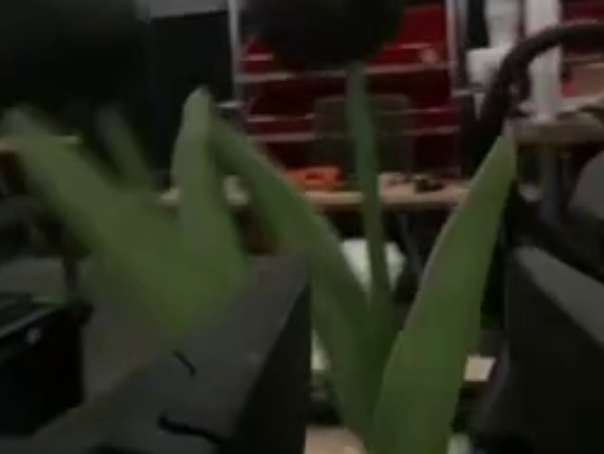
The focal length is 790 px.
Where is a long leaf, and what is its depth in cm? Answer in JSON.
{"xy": [423, 375], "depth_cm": 16.9}
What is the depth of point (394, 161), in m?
3.537
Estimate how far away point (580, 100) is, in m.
2.547
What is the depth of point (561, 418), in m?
0.086
